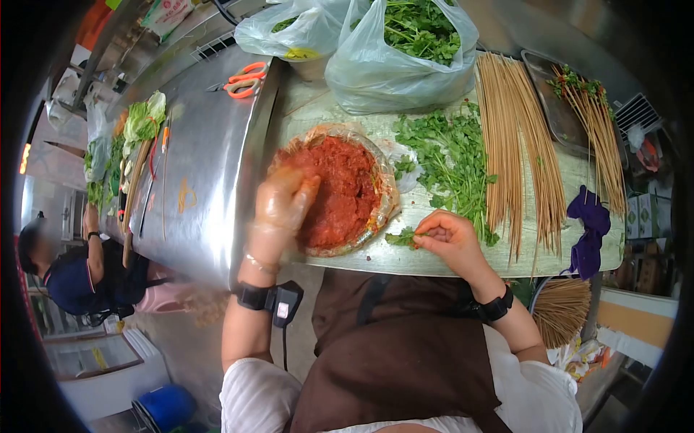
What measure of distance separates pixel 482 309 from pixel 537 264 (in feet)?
0.527

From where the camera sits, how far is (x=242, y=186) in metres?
0.337

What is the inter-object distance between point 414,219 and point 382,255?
0.083 metres

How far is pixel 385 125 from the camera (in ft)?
1.310

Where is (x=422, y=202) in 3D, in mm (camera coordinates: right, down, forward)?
(124, -28, 373)

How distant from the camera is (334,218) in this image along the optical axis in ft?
1.117

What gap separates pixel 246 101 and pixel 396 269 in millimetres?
410

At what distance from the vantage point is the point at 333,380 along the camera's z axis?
18.9 cm

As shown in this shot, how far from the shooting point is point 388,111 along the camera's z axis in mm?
396

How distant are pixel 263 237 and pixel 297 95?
365 millimetres

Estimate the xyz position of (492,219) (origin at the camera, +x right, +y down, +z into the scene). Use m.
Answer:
(0.247, 0.001, 0.332)

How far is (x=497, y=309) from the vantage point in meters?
0.266

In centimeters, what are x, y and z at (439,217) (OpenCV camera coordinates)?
(12.7, -0.2, 30.1)

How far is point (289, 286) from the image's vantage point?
0.910 feet

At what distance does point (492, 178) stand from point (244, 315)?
0.449 metres

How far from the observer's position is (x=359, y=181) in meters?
0.369

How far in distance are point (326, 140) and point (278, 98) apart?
0.239 meters

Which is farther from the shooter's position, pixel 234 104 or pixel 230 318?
pixel 234 104

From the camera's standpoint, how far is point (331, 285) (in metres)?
0.462

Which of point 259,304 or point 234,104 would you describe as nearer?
point 259,304

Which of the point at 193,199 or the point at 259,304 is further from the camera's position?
the point at 193,199
